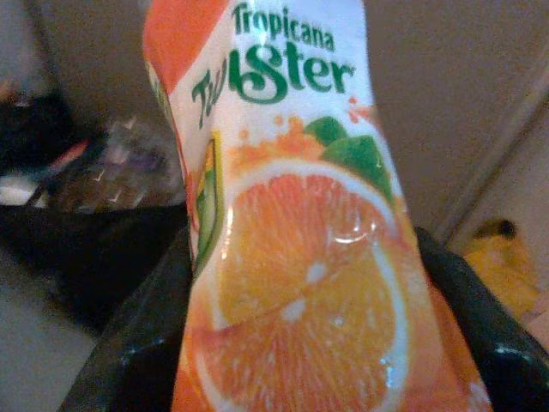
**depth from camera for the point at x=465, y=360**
2.5 in

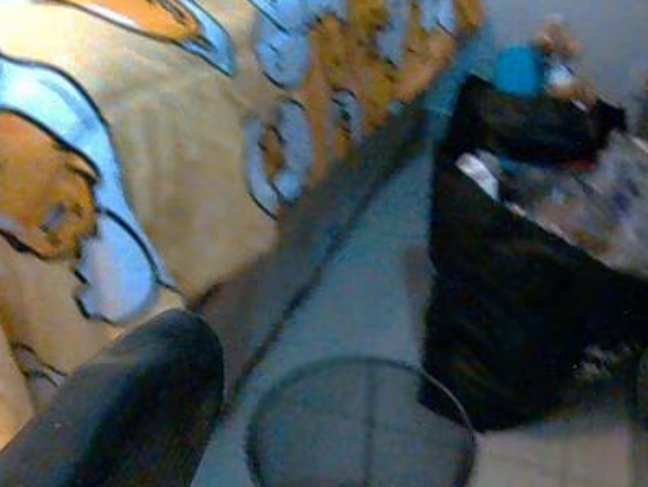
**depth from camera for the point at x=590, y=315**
36.4 in

